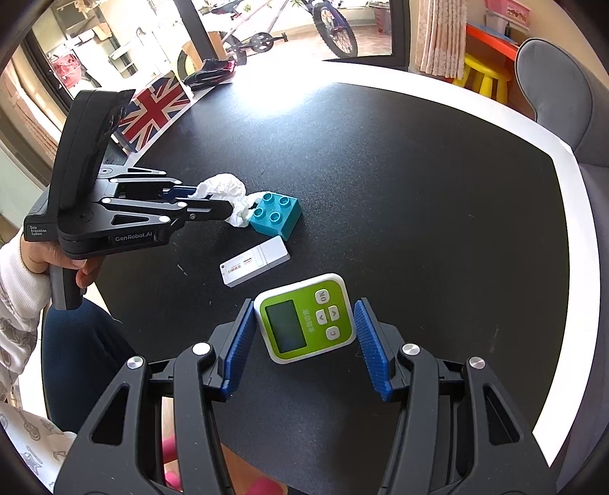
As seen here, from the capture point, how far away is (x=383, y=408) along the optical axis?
123 millimetres

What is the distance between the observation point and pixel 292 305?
112mm

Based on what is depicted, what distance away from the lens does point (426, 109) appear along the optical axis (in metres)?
0.237

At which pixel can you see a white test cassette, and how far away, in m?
(254, 265), 0.178 m

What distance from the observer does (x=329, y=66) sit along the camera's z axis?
0.337 metres

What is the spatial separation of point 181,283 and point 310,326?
145 mm

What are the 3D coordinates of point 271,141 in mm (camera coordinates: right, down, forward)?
(-38, -125, 256)

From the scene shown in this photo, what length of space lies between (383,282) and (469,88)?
4.596ft

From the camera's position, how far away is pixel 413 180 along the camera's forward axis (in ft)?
0.634

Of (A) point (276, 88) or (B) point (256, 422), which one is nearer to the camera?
(B) point (256, 422)

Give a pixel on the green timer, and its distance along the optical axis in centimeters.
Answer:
(305, 318), 11.2 centimeters

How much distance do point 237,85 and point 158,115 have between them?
0.171 m

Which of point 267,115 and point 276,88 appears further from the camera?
point 276,88

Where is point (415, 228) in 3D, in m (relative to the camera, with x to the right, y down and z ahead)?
(0.090, -0.015, 0.173)

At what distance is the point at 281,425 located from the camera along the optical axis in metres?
0.130

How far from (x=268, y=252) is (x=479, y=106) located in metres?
0.365

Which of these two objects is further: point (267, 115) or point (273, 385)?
point (267, 115)

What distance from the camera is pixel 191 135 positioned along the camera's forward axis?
31.5 cm

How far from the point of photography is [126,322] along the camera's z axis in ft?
0.628
